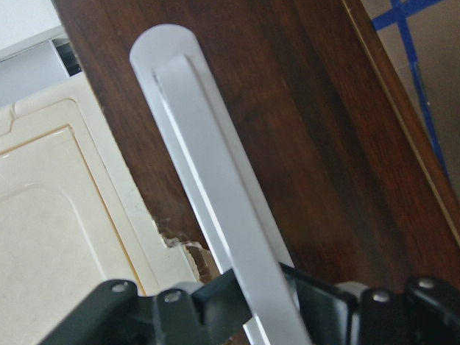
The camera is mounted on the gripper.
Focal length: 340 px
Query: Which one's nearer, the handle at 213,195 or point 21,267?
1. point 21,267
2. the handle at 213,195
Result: 2
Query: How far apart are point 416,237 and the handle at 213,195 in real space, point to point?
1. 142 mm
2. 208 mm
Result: 2
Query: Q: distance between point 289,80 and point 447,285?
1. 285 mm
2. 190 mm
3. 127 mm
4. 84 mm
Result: 2
